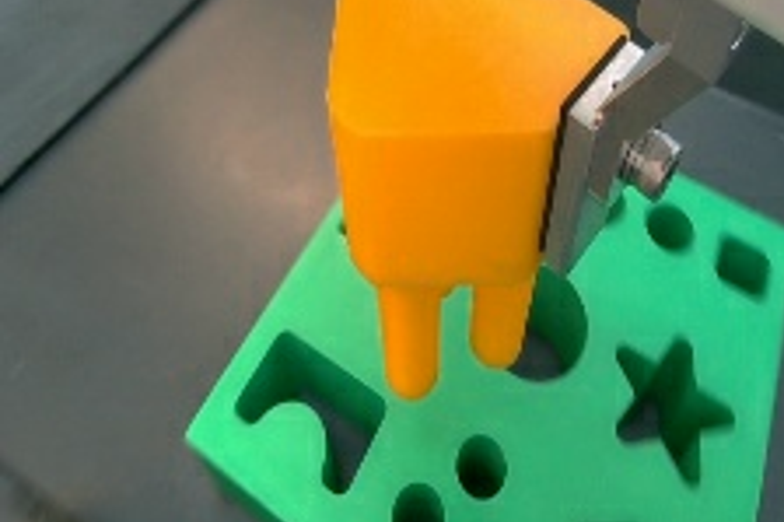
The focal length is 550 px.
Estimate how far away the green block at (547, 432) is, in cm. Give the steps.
Actual size ≈ 24.9 cm
Edge pixels: (218, 383), (762, 465)
Apparent size = √((762 - 218)² + (465 - 383)²) = 550 px
Depth = focal length × actual size / apparent size = 550 × 24.9 / 550 = 24.9 cm
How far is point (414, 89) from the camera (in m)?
0.112
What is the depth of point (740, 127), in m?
0.411
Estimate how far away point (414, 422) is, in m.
0.248
